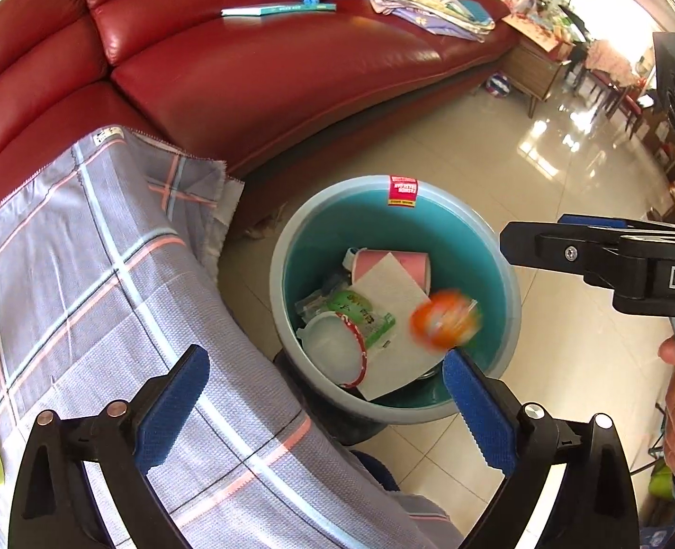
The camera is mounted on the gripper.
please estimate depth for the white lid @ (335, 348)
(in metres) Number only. 0.253
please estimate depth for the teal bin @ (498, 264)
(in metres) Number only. 0.265
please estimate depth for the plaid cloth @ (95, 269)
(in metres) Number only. 0.155
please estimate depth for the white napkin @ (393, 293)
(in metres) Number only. 0.317
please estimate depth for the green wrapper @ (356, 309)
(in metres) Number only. 0.293
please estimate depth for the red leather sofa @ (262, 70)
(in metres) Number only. 0.406
